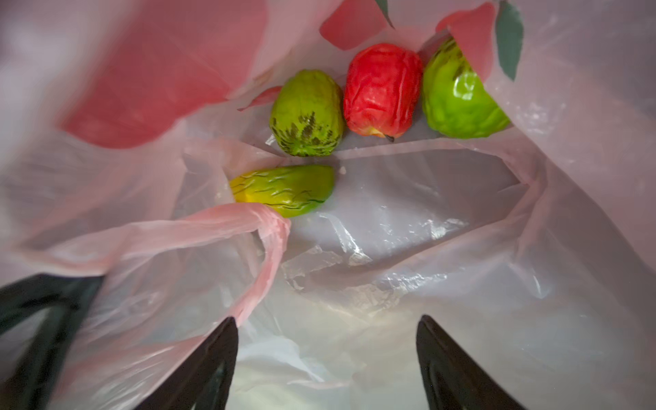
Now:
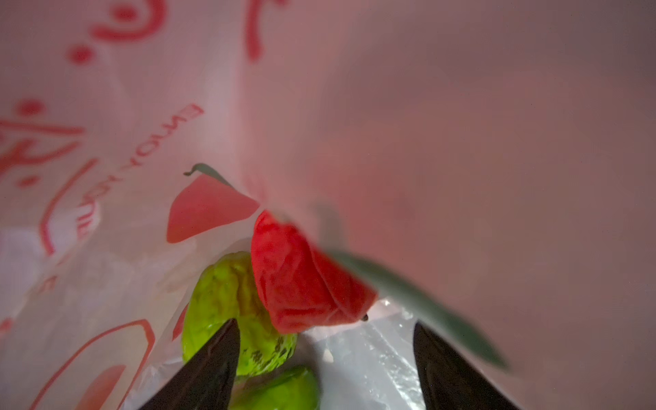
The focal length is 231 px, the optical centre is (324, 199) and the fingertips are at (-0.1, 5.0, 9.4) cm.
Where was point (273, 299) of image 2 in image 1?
[365, 94]
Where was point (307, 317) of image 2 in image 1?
[379, 113]
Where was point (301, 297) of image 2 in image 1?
[385, 98]
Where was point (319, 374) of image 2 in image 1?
[335, 179]
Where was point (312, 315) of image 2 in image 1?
[383, 113]
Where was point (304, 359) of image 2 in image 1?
[330, 165]
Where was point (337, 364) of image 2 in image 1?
[348, 175]
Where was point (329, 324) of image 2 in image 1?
[380, 128]
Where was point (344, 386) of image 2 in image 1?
[349, 190]
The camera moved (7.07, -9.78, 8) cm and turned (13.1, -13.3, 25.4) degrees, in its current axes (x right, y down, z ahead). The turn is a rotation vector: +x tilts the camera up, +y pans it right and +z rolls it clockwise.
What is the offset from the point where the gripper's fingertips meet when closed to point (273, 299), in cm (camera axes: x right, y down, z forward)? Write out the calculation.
In image 1: (365, 94)
Lens distortion: small, but non-square pixels can throw off triangulation
Estimated depth ≈ 10.7 cm
Right of the camera ≈ -2.4 cm
Down from the camera ≈ 4.3 cm
From the fingertips = (right, down, depth) - fingertips = (-2.4, 4.3, 10.7) - (-0.1, 5.0, 9.4) = (-2.3, -0.7, 1.3) cm
Would the fingertips close on that exact spot? maybe
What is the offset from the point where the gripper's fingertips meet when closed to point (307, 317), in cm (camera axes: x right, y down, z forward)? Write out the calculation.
In image 1: (379, 113)
Lens distortion: small, but non-square pixels can throw off triangulation
Estimated depth ≈ 10.4 cm
Right of the camera ≈ -0.8 cm
Down from the camera ≈ 5.0 cm
From the fingertips = (right, down, depth) - fingertips = (-0.8, 5.0, 10.4) - (-0.1, 5.0, 9.4) = (-0.7, 0.0, 1.0) cm
Would the fingertips close on that exact spot? maybe
